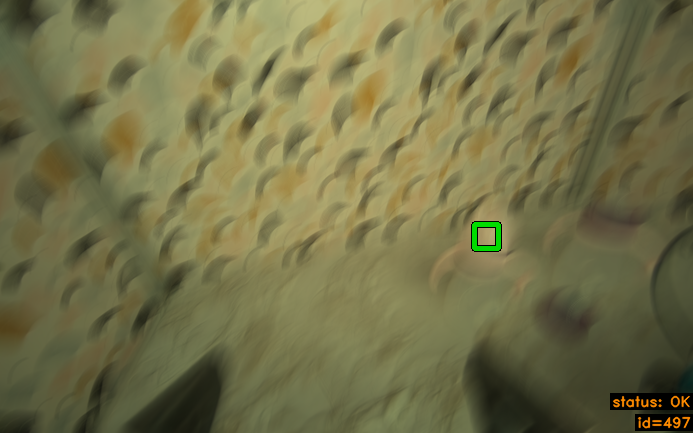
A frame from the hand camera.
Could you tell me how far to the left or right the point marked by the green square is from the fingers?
Right by 202 millimetres.
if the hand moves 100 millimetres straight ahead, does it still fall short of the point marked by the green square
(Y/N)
Y.
